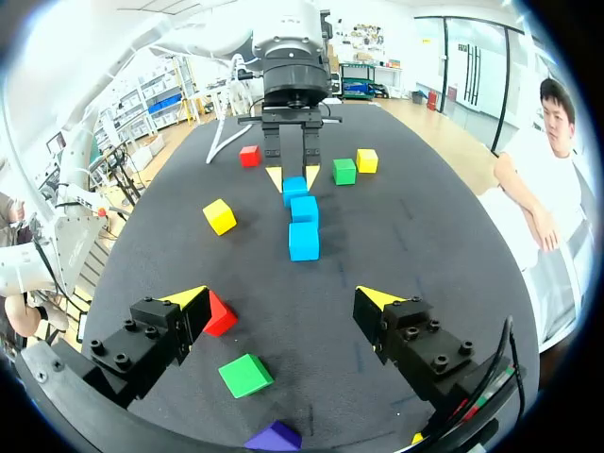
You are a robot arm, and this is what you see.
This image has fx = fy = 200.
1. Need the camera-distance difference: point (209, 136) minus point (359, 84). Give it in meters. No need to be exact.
About -2.65 metres.
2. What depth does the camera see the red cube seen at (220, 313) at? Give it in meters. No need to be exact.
About 0.15 metres.
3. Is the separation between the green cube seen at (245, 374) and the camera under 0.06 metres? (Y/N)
N.
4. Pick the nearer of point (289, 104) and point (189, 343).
Point (189, 343).
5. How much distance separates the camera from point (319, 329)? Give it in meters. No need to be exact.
About 0.16 metres.
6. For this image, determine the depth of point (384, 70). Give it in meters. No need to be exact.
About 3.13 metres.
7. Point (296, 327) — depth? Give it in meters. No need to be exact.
About 0.17 metres.
